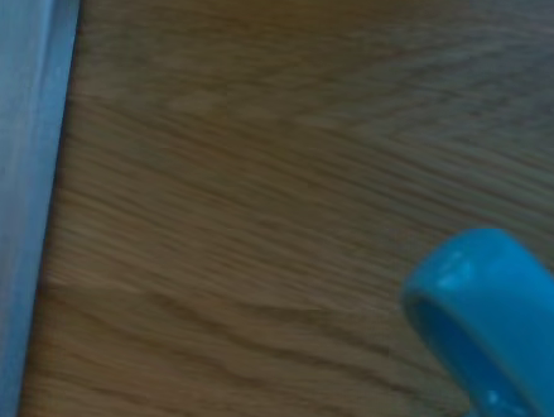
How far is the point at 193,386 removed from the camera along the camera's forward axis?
8.26 inches

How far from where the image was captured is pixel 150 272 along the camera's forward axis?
21.3 cm

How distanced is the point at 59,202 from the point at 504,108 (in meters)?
0.13

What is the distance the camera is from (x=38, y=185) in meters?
0.20

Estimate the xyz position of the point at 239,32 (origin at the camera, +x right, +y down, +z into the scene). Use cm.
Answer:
(-1.1, -5.3, 22.7)

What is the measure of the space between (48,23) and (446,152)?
11.9 cm

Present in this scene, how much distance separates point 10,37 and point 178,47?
48 mm

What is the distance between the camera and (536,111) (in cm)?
23.0

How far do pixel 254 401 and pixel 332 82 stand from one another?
0.10m

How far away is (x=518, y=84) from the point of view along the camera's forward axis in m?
0.23

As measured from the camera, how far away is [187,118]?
0.22 meters

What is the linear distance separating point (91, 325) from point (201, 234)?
4.0 centimetres

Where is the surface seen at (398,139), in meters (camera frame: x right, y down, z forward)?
(0.036, -0.020, 0.225)

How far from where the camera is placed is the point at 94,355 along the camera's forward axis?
0.21m

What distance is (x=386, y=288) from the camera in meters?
0.22

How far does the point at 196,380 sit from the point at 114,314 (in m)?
0.03

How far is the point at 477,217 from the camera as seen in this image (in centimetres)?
22.4

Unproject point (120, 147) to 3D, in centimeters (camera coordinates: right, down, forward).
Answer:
(-4.5, -1.8, 21.7)
